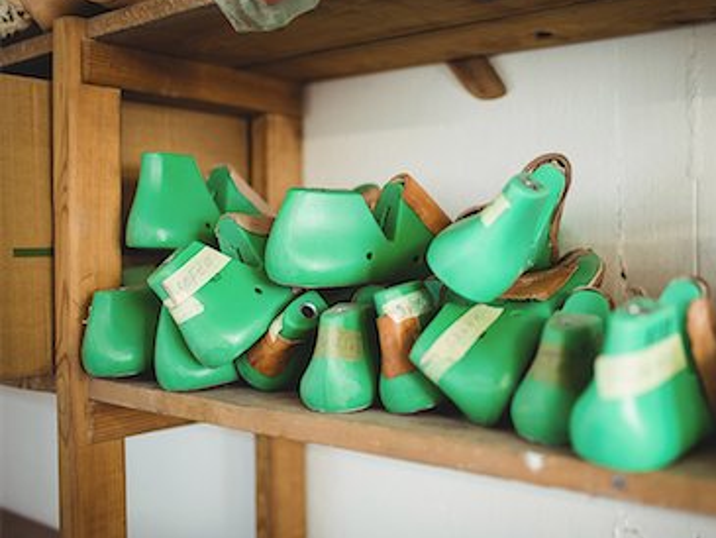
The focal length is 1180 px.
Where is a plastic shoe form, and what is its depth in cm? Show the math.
Position in the image: (644, 387)
Edge pixels: (620, 468), (675, 279)
Size in pixels = √((675 − 620)² + (468 − 279)²) = 197 px
Physical size ≈ 14.5 cm
Depth = focal length × physical size / size in pixels = 1180 × 14.5 / 197 = 86.9 cm
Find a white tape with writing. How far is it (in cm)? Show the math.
Position in the image: (640, 370)
Edge pixels: (599, 383), (685, 352)
Size in pixels = √((685 − 599)² + (383 − 352)²) = 91 px
Physical size ≈ 6.8 cm
Depth = focal length × physical size / size in pixels = 1180 × 6.8 / 91 = 88.2 cm
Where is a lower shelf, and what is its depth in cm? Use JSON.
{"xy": [520, 462], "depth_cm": 93.1}
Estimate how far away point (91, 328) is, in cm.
124.1
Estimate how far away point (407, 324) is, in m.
1.059
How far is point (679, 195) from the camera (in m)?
1.233
